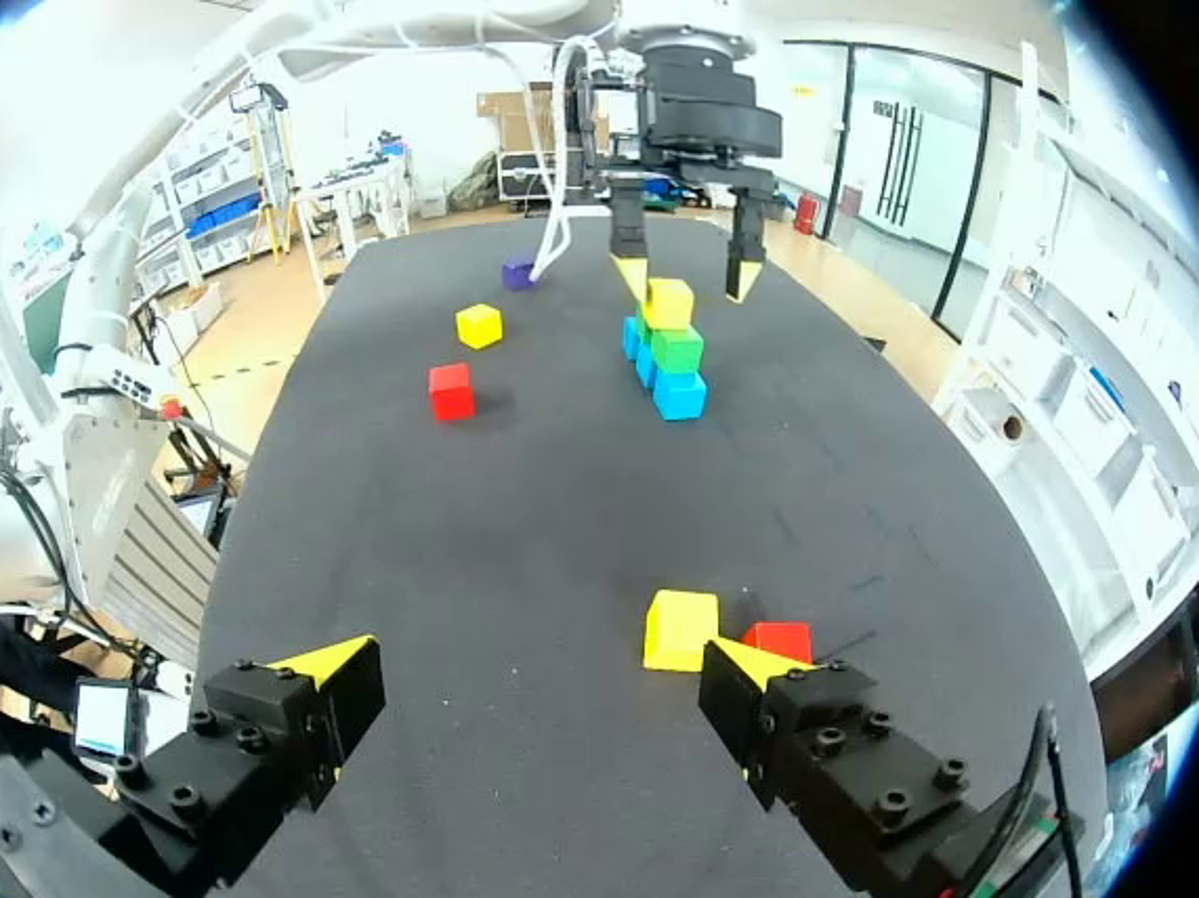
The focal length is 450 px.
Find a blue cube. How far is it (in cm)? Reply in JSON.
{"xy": [681, 393], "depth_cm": 31.3}
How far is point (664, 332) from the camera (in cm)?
30.9
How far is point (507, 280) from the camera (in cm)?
48.9
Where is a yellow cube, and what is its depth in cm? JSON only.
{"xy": [681, 617], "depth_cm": 19.3}
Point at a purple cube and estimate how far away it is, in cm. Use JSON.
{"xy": [513, 271], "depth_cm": 47.4}
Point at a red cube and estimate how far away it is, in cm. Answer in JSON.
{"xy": [448, 382], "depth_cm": 31.4}
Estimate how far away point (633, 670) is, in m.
0.207
